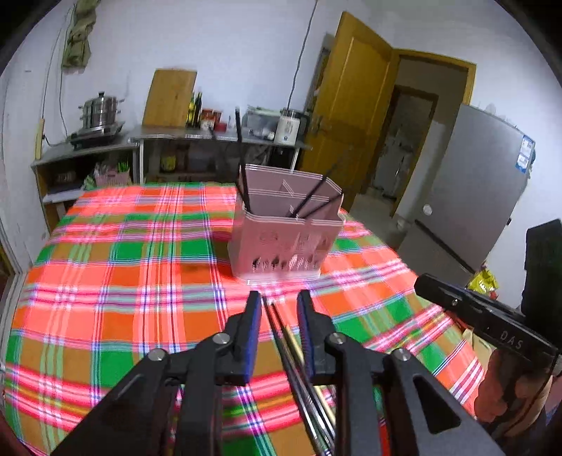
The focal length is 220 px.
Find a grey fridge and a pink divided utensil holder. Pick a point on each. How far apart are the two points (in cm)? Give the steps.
Grey fridge: at (448, 235), depth: about 87.7 cm
Pink divided utensil holder: at (270, 246), depth: about 28.3 cm
Offset across the image: about 90.6 cm
Depth offset = 87.7 - 28.3 = 59.4 cm
Straight-line distance = sqrt(offset across the image^2 + depth offset^2) = sqrt(90.6^2 + 59.4^2) = 108.3 cm
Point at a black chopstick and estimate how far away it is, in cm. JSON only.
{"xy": [244, 193], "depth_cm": 23.9}
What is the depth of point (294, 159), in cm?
143.4
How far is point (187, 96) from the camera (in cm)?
114.4
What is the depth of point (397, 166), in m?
3.487
